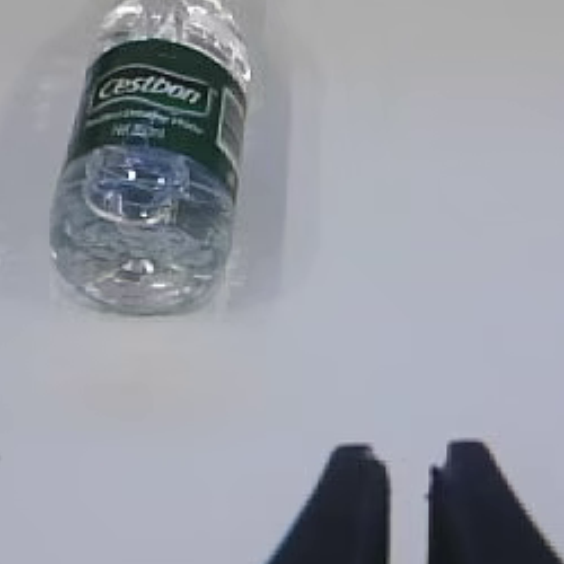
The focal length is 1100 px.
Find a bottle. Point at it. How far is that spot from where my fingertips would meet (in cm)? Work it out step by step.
Where the fingertips would meet: at (406, 476), depth ≈ 12.1 cm
Bottle: at (152, 150), depth ≈ 36.8 cm
Ahead = object depth - fingertip depth = 36.8 - 12.1 = 24.7 cm
Right of the fingertips ≈ -8.7 cm
Down from the fingertips ≈ -5.7 cm
Total distance = √(ahead² + right² + down²) = √(24.7² + (-8.7)² + (-5.7)²) = 26.8 cm
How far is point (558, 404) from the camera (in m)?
0.389
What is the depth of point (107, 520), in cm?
34.8
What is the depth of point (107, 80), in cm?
39.1
